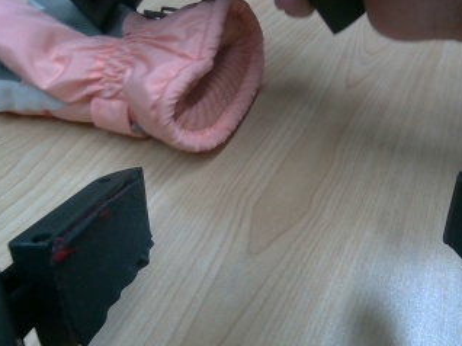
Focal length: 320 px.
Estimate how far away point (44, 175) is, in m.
0.154
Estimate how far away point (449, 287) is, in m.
0.119
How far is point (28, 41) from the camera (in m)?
0.148
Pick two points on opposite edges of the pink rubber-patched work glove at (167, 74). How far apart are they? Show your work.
Real size ≈ 12.2 cm
Edge pixels: (15, 74), (260, 74)
Size in the image = 260 - 15 = 245 px
